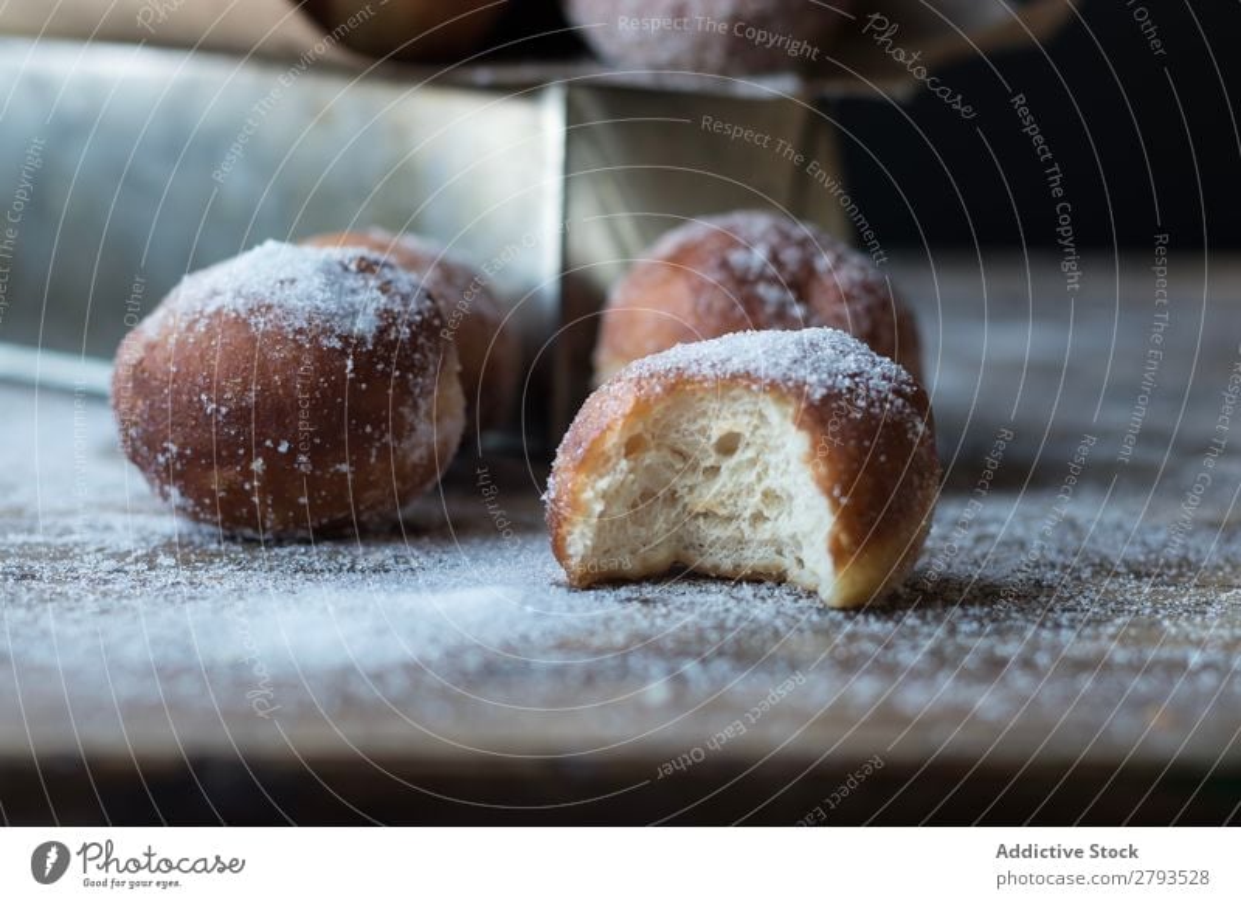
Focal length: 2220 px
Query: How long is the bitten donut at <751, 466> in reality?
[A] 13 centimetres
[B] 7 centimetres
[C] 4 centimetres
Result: B
